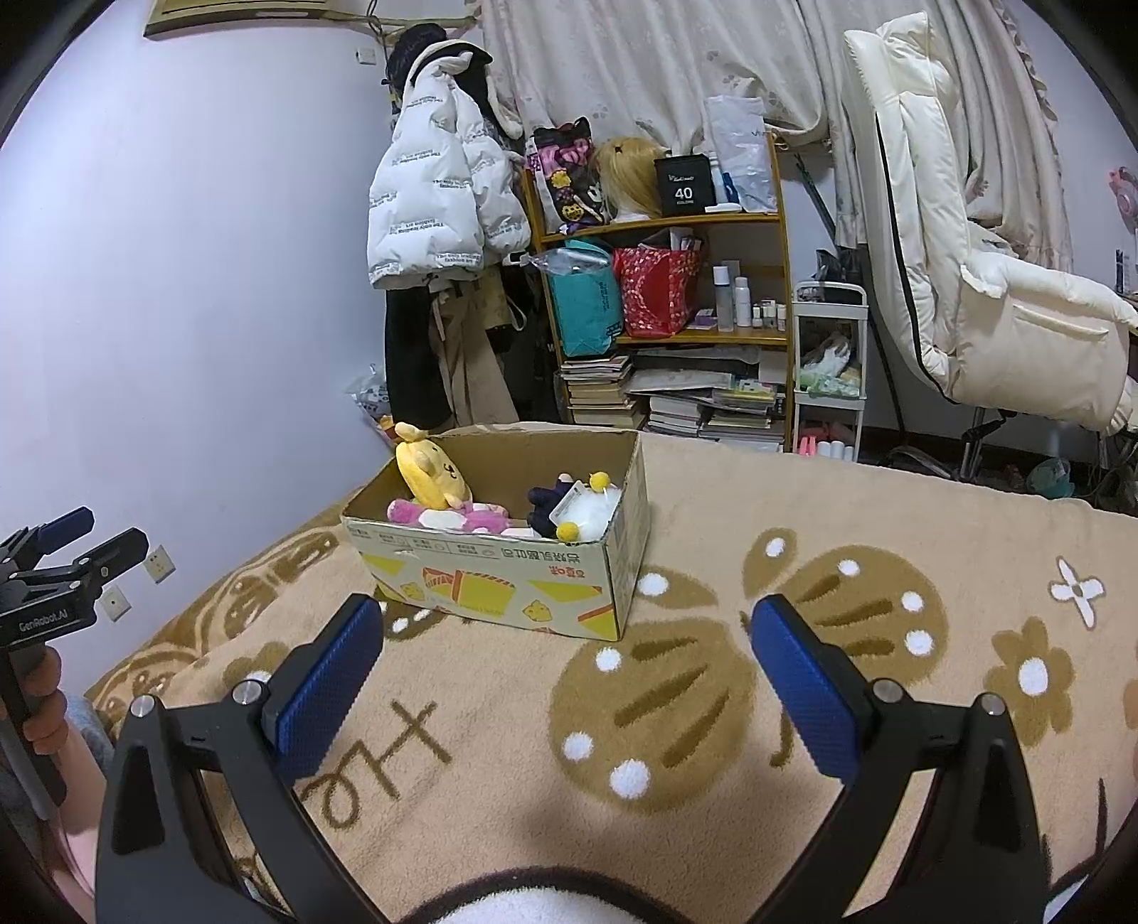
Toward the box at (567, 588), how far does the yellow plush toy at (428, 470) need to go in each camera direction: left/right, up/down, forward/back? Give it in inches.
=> Right 5.1 inches, down 3.3 inches, back 3.6 inches.
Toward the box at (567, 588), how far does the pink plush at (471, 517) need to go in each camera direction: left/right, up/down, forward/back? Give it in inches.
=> Right 3.5 inches, down 1.6 inches, back 3.6 inches.
